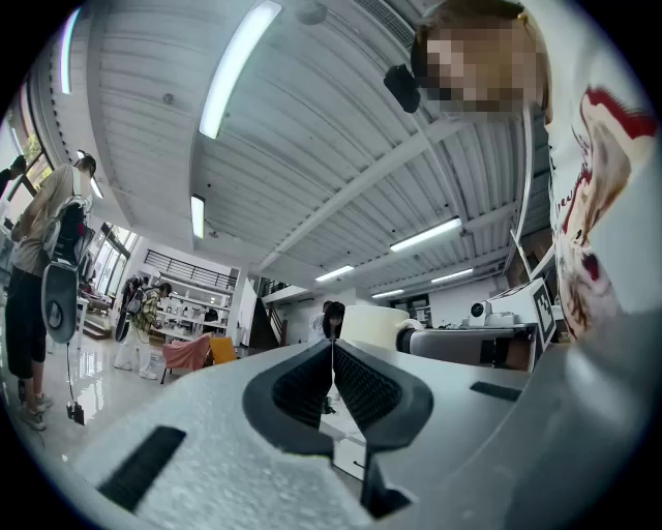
- what is distance of the spot at pixel (323, 244) to the camera
Use a full sentence.
- The distance between the lens and the spot at pixel (323, 244) is 3.35 meters.
- what is distance of the spot at pixel (398, 234) to the camera
Use a full sentence.
- The distance between the lens and the spot at pixel (398, 234) is 2.90 meters.
- what is distance of the spot at pixel (440, 226) to the camera
Use a full sentence.
- The distance between the lens and the spot at pixel (440, 226) is 1.98 meters.
- what is distance of the spot at pixel (300, 243) to the camera
Use a full sentence.
- The distance between the lens and the spot at pixel (300, 243) is 3.32 meters.
- what is distance of the spot at pixel (444, 318) to the camera
Use a full sentence.
- The distance between the lens and the spot at pixel (444, 318) is 4.92 meters.
- what is distance of the spot at pixel (281, 182) to the camera
Use a full sentence.
- The distance between the lens and the spot at pixel (281, 182) is 1.93 meters.
